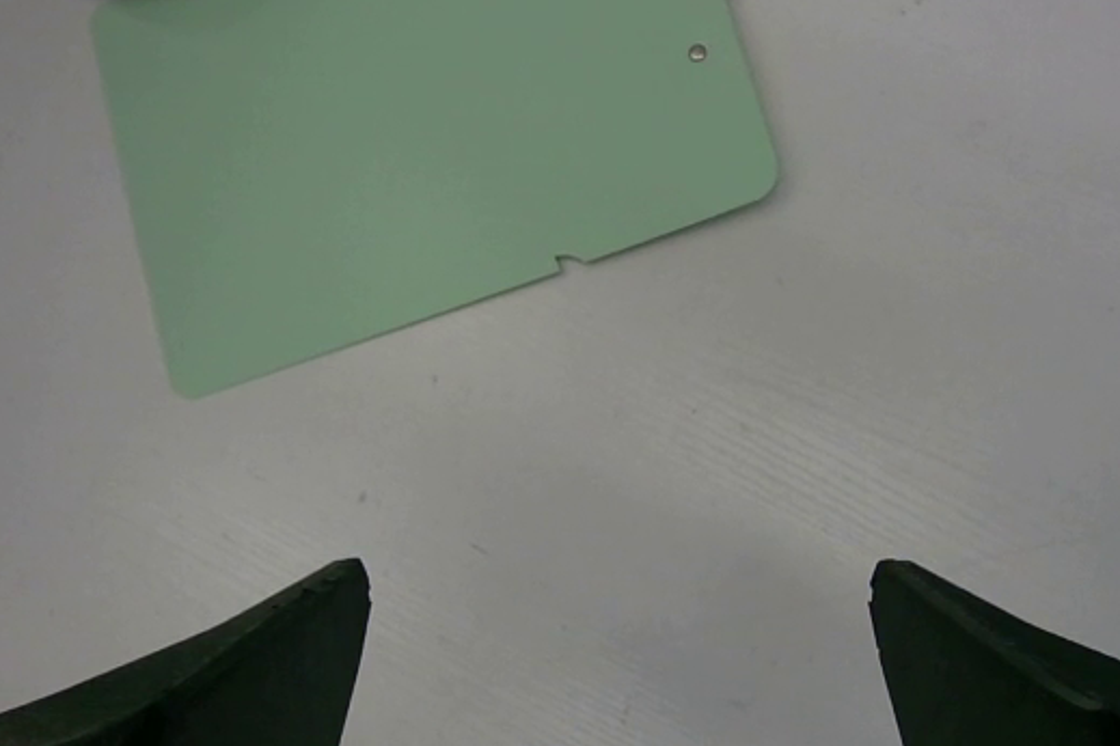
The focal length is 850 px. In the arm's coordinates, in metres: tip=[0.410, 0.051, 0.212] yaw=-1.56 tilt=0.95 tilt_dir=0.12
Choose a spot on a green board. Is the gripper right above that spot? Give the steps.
Green board: at (380, 119)
Where the gripper would land: (699, 551)
Error right in the picture ≈ -0.150 m
Error up in the picture ≈ 0.208 m
Picture right, in the arm's axes = (cos(yaw), sin(yaw)) = (cos(-1.56), sin(-1.56)) = (0.011, -1.000)
Picture up, in the arm's axes = (-sin(yaw), cos(yaw)) = (1.000, 0.011)
Move = error right * picture right + error up * picture up = -0.150 * (0.011, -1.000) + 0.208 * (1.000, 0.011) = (0.206, 0.152) m
Target = tip + move = (0.410, 0.051) + (0.206, 0.152) = (0.616, 0.203) m
Length of the move = sqrt(0.206^2 + 0.152^2) = 0.256 m
Lined up (within 0.02 m)? 0.256 >= 0.02, so no
